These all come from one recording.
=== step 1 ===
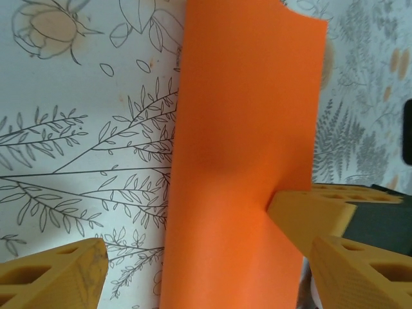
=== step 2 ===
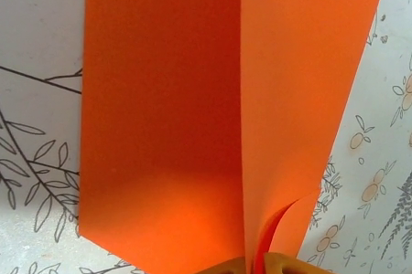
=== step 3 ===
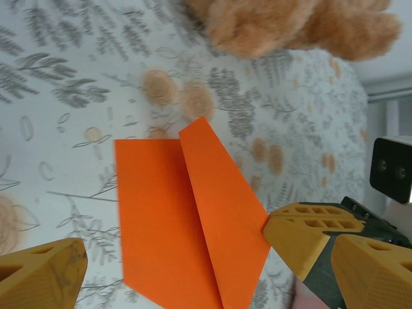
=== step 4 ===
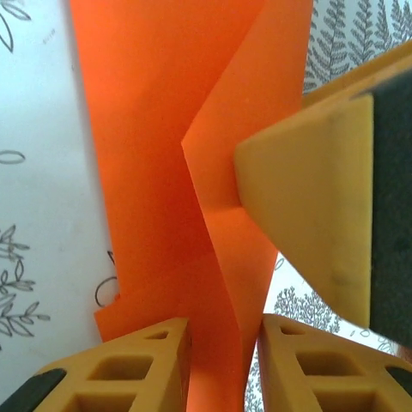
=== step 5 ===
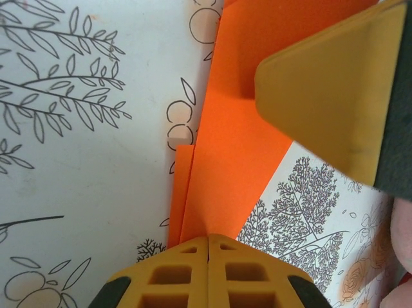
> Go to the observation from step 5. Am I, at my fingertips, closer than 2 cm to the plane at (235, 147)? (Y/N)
N
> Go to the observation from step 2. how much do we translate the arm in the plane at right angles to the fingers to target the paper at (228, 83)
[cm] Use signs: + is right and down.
-0.8, -4.6
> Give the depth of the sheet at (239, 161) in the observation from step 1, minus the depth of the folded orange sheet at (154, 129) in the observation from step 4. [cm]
3.0
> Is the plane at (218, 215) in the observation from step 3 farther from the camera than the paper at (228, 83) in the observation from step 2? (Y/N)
Y
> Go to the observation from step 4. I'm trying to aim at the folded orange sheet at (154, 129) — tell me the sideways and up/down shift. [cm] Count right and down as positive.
-1.9, -5.1
